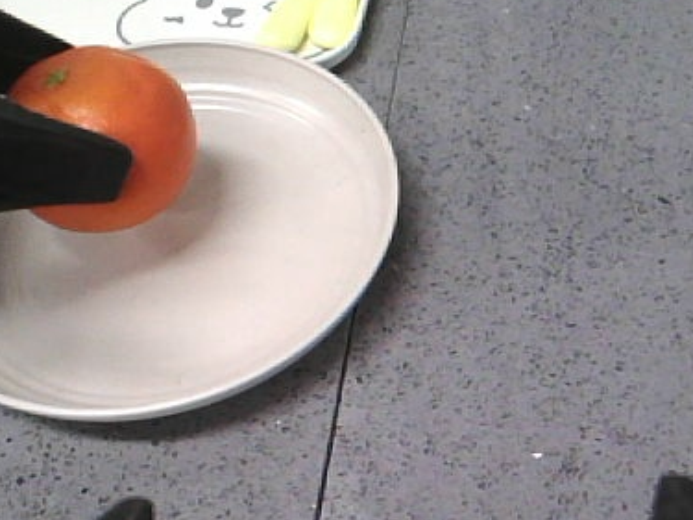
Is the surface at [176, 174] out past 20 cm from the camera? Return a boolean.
true
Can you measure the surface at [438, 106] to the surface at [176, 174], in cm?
14.0
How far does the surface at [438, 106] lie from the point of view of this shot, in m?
0.428
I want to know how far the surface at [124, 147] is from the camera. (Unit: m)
0.321
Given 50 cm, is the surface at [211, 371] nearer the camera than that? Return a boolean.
true
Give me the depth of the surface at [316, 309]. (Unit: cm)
34.6
